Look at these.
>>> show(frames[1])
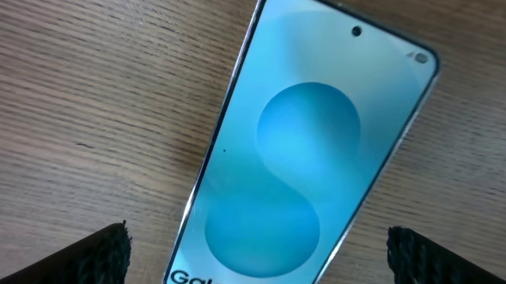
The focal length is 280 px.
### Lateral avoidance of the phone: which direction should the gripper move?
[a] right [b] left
b

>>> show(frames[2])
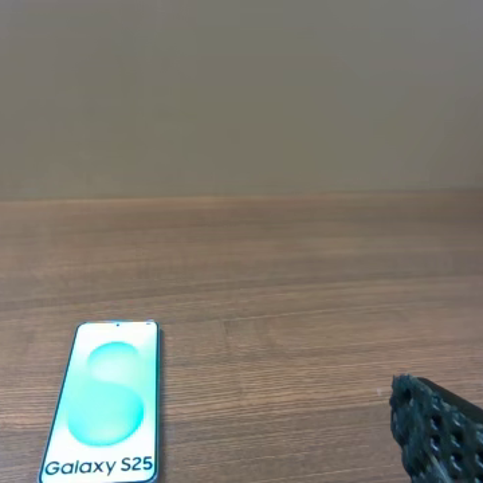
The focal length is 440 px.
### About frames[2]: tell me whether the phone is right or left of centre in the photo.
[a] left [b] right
a

